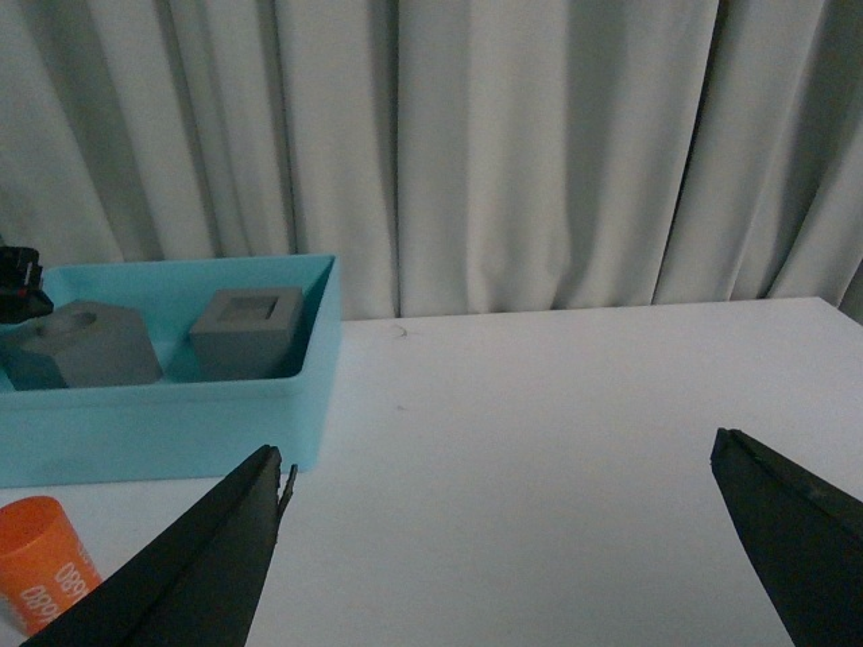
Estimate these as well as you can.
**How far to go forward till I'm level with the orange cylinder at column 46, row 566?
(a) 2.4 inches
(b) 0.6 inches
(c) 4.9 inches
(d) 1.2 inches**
c

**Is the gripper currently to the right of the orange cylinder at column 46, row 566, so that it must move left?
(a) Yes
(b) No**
a

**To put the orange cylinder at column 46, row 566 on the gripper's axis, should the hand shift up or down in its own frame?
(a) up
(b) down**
b

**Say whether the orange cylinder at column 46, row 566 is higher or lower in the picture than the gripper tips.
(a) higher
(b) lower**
b

